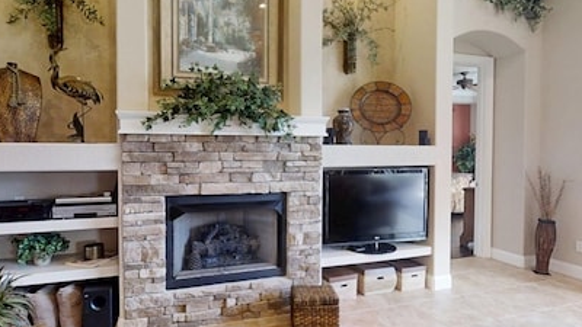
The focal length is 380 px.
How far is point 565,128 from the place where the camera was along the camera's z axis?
13.7ft

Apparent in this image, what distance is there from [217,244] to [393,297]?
5.34 ft

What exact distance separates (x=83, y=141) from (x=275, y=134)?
1.47 meters

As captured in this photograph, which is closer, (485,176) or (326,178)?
(326,178)

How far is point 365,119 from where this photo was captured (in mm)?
3898

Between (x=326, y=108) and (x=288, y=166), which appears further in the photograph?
(x=326, y=108)

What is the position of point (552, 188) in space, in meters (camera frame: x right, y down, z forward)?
(2.74, 0.26, 4.32)

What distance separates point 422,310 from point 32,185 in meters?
3.24

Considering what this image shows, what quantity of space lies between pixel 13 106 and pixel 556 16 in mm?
5054

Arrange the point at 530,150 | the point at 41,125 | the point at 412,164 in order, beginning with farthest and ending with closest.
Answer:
the point at 530,150 → the point at 412,164 → the point at 41,125

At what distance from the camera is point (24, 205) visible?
96.7 inches

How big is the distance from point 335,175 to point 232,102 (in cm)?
118

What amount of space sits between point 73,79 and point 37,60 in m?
0.48

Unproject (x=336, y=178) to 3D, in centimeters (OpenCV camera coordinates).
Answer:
(38, 12, 333)

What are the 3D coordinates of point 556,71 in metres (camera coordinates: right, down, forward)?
(2.74, -0.96, 4.24)

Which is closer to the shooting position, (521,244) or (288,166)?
(288,166)

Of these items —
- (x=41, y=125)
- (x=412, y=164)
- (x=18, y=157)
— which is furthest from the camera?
(x=412, y=164)

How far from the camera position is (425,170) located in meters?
3.63

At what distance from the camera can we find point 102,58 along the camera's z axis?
117 inches

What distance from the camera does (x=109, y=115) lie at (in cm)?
299

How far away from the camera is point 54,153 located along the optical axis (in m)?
2.41

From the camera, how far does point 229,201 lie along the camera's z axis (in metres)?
2.89

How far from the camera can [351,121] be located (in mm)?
3531
